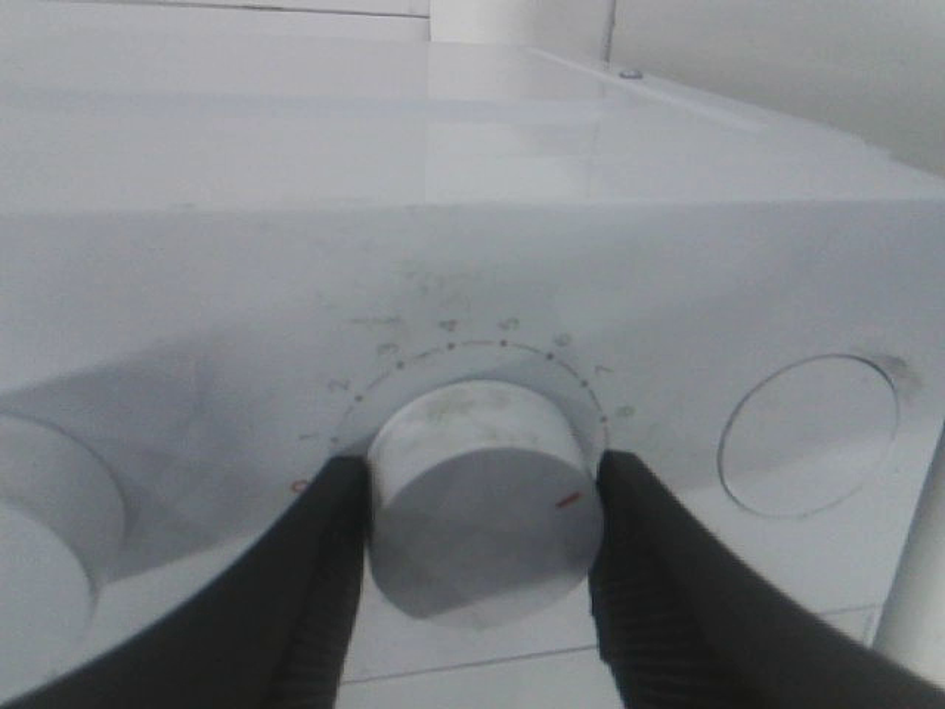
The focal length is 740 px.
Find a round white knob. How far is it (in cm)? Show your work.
Pixel: (480, 495)
Endpoints: (370, 507), (593, 482)
Span in pixels = √((593 - 370)² + (507 - 482)²) = 224 px
True span ≈ 3.2 cm
Depth = focal length × true span / span in pixels = 740 × 3.2 / 224 = 10.6 cm
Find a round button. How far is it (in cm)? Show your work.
Pixel: (808, 435)
Endpoints: (725, 492), (891, 381)
Span in pixels = √((891 - 725)² + (492 - 381)²) = 200 px
True span ≈ 3.5 cm
Depth = focal length × true span / span in pixels = 740 × 3.5 / 200 = 12.9 cm
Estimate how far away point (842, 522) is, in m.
0.147
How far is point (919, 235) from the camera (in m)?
0.122
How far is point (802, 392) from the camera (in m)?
0.131
